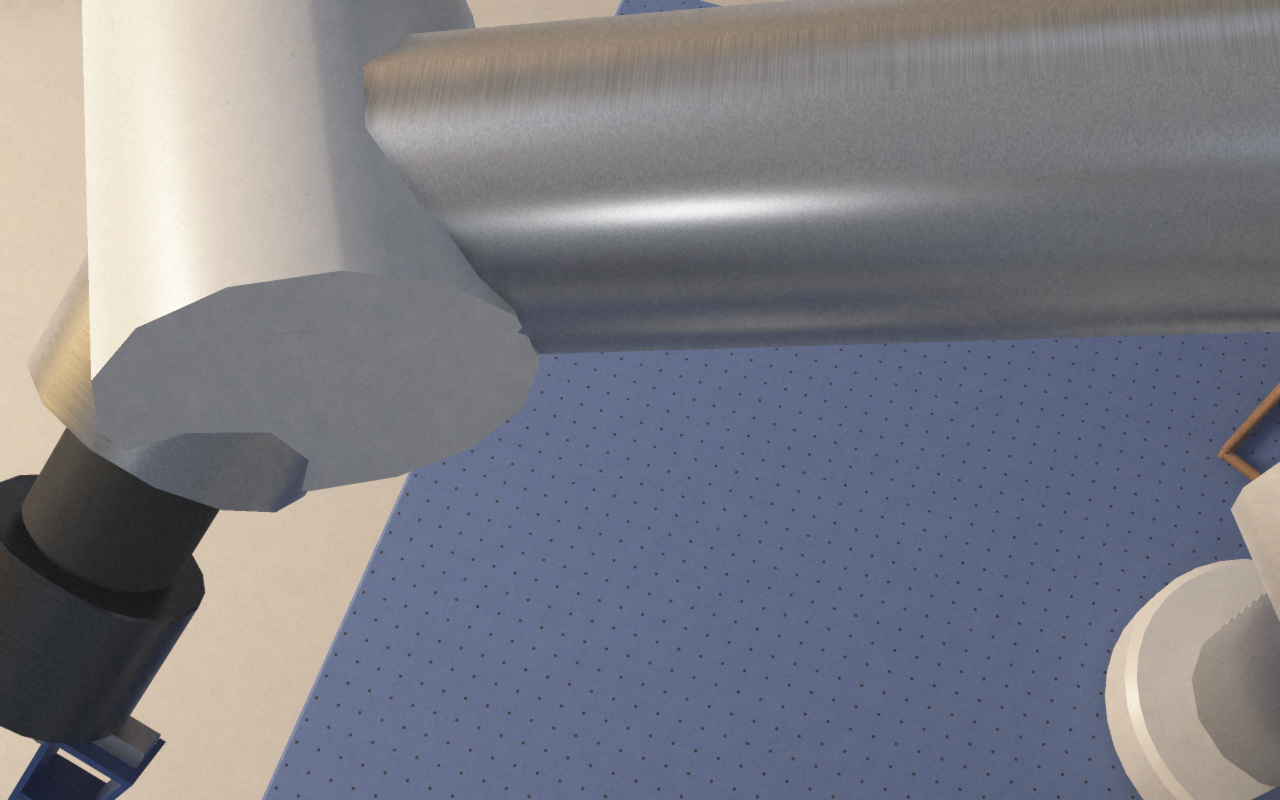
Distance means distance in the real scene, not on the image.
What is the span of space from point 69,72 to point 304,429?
5.308 feet

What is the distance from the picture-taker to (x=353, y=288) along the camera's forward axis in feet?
0.971

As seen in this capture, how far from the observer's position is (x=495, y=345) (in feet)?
1.078

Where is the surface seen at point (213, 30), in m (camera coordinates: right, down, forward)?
(-0.098, -0.085, 0.318)

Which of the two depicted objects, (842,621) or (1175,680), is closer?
(1175,680)

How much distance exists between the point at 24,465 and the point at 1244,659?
1.317 meters

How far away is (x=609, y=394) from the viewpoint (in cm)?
71.8

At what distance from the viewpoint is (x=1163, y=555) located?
0.685 metres

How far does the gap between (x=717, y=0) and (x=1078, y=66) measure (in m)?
1.650

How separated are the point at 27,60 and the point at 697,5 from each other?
1.255 meters

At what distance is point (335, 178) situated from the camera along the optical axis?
0.301 meters

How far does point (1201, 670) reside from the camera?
611 mm

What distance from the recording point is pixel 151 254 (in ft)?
0.979

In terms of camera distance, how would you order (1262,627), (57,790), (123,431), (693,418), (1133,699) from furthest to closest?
1. (693,418)
2. (1133,699)
3. (1262,627)
4. (57,790)
5. (123,431)

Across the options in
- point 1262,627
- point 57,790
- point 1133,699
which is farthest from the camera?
point 1133,699

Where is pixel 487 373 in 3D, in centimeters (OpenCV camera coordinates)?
(-3.7, -0.7, 34.0)

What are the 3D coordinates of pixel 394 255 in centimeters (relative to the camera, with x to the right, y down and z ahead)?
(-5.3, -3.1, 29.8)

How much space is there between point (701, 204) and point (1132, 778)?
44.6 cm

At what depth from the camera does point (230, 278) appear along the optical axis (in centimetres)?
28.7

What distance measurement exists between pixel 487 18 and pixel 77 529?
5.139 feet

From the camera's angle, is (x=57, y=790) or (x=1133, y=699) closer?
(x=57, y=790)

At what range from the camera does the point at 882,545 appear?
2.241 feet

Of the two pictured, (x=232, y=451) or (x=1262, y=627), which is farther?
(x=1262, y=627)
